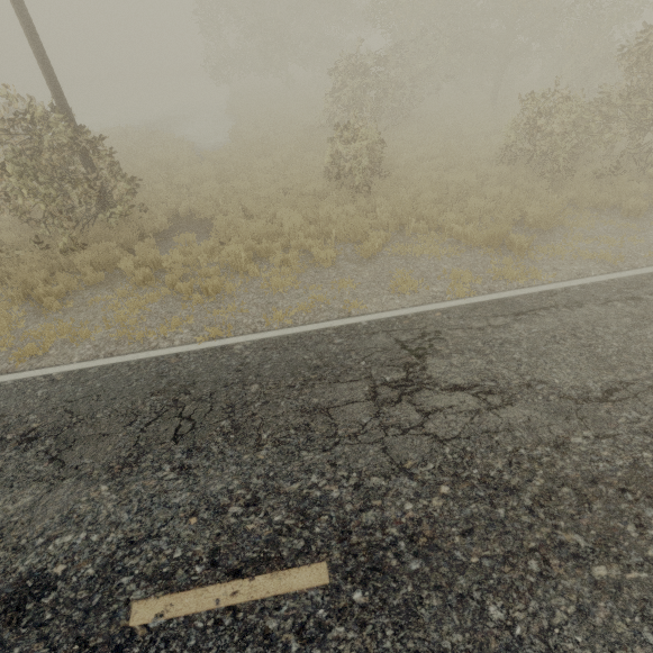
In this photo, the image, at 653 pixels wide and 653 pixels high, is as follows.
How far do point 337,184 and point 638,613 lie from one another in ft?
35.0

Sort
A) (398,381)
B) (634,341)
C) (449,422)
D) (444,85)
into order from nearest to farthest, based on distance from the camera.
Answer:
1. (449,422)
2. (398,381)
3. (634,341)
4. (444,85)

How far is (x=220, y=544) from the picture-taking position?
11.6 ft

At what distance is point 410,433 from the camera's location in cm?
439

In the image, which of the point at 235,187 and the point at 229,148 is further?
the point at 229,148

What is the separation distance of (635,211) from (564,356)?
6.28 meters

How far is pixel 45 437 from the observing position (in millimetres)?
4645

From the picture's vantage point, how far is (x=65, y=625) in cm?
309

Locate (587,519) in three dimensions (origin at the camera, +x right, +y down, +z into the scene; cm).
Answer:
(249, 185, 356)

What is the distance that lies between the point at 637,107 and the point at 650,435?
934 centimetres

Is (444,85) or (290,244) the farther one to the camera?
(444,85)

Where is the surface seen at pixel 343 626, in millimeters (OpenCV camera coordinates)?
(134, 2490, 3022)

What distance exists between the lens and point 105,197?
9246 millimetres

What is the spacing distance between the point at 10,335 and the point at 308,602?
734 centimetres

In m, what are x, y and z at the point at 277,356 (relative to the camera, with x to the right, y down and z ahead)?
(-0.79, 0.47, 5.63)

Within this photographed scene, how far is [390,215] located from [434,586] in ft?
27.5

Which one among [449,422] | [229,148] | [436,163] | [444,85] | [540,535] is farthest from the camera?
[444,85]

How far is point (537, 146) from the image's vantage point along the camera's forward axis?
34.4ft

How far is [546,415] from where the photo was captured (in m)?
4.49

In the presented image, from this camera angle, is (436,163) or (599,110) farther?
(436,163)

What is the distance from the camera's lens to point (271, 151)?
15.8 m

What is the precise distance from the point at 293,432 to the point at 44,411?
366 cm
